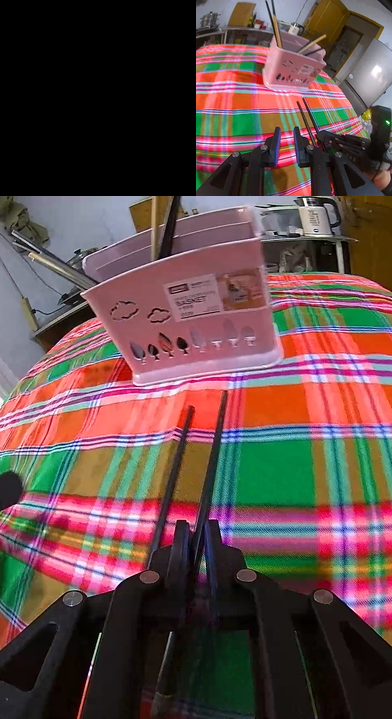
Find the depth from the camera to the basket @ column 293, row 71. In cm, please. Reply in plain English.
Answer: 22.6 cm or so.
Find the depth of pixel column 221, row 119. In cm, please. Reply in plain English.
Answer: 12.8 cm or so.
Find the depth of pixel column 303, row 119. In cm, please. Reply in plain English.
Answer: 21.4 cm or so.
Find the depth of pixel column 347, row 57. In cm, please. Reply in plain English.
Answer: 245.1 cm or so.
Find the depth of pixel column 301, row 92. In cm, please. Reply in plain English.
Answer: 28.4 cm or so.
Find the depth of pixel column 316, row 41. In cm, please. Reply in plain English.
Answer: 19.4 cm or so.
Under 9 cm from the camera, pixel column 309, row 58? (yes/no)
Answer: No.
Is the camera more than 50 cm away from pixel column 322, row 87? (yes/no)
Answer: No.
